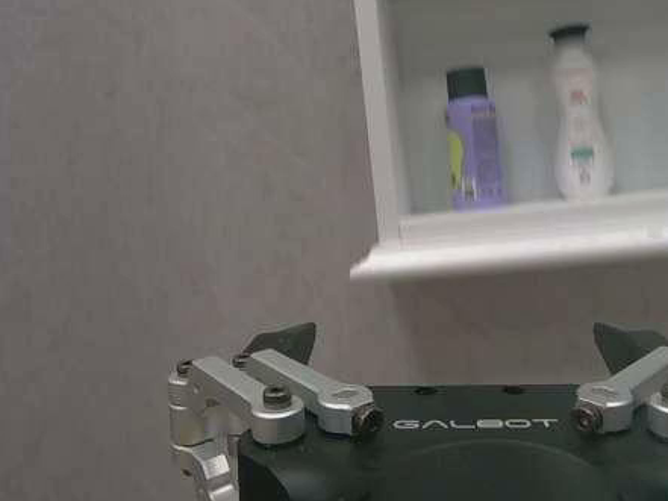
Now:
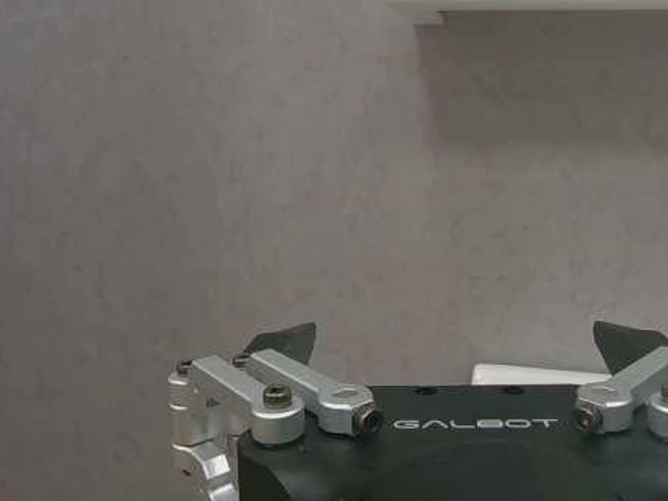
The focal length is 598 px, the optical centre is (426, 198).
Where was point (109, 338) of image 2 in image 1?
out of view
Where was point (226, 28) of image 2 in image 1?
[177, 281]
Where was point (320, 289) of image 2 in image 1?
out of view
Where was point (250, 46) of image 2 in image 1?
[205, 298]
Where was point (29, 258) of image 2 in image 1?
out of view
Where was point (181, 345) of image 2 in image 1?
out of view
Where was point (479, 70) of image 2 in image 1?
[459, 302]
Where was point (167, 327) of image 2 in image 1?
out of view
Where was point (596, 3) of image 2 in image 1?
[582, 258]
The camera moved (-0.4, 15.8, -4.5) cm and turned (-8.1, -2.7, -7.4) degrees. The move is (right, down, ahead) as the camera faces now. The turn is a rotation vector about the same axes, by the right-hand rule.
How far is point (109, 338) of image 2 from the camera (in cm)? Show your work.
In image 1: out of view, so can't triangulate
Depth by eye ~ 75.3 cm
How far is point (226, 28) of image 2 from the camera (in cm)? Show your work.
In image 1: (177, 281)
Lens distortion: small
Corrected for the turn = (177, 281) rotated by (8.1, 2.7, 7.4) degrees = (208, 165)
Disparity in y = 165 - 28 = 137 px
Pixels from centre = 165 - 198 = -33 px
Depth = (focal length * move down - pixels from centre * move ahead) / disparity = (598 * 15.8 - (-33) * (-4.5)) / 137 = (9448.4 - 148.5) / 137 = 9299.9 / 137 = 67.9 cm
